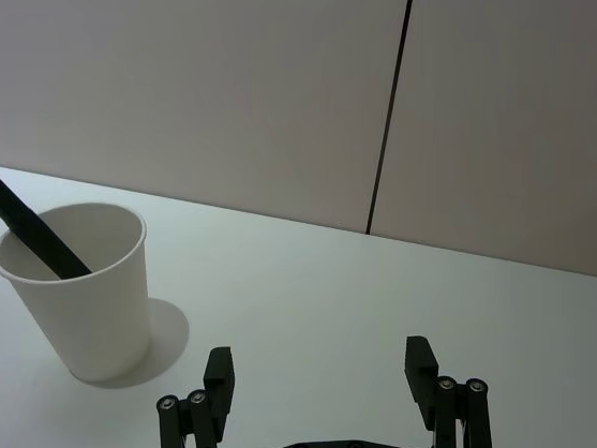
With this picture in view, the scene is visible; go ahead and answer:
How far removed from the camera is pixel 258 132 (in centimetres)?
45.2

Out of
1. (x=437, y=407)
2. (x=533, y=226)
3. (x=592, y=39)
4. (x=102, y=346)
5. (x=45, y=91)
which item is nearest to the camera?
(x=437, y=407)

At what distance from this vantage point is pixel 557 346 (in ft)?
1.215

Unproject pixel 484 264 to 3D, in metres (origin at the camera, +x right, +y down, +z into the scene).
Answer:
(0.205, 0.044, 0.457)

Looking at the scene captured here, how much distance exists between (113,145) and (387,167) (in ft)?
1.059

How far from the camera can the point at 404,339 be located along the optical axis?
370 millimetres

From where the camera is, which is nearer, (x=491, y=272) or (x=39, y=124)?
(x=491, y=272)

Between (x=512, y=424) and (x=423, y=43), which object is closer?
(x=512, y=424)

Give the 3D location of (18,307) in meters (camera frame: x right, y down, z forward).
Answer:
(-0.247, 0.074, 0.375)

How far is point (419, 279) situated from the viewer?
0.433m

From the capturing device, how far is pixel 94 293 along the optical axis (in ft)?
0.847

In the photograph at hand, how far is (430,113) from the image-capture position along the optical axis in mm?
395

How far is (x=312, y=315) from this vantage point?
1.267 feet

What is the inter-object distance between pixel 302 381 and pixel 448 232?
23.8 cm

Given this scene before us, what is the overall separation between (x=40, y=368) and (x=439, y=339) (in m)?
0.330

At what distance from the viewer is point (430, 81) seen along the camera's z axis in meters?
0.379

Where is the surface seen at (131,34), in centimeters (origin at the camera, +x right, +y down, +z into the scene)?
(-16.6, -18.9, 42.5)

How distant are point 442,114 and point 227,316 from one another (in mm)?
272

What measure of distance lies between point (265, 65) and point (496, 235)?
29.9cm

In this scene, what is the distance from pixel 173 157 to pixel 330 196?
0.190 meters

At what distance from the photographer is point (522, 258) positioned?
0.457 meters

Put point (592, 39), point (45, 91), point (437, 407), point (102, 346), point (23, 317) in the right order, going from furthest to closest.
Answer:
point (45, 91) > point (23, 317) > point (592, 39) > point (102, 346) > point (437, 407)

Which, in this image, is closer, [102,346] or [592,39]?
[102,346]
